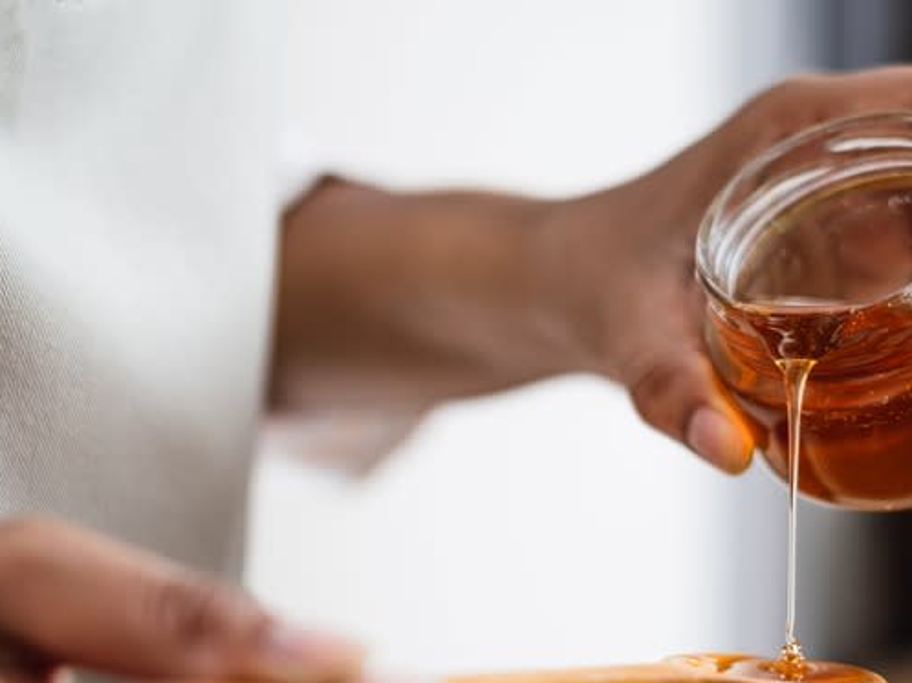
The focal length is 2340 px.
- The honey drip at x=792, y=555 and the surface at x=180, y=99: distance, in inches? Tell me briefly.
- The distance from the honey drip at x=792, y=555 to the surface at x=180, y=99 is 7.7 inches.
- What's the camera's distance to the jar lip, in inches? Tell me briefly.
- The estimated depth of the jar lip from the camera is 20.6 inches.
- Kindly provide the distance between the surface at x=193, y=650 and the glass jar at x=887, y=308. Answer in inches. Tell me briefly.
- The distance of the surface at x=193, y=650 from the glass jar at x=887, y=308 is about 6.9 inches.
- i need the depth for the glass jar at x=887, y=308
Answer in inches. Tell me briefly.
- From the viewpoint of this photo, the glass jar at x=887, y=308 is 18.7 inches away.
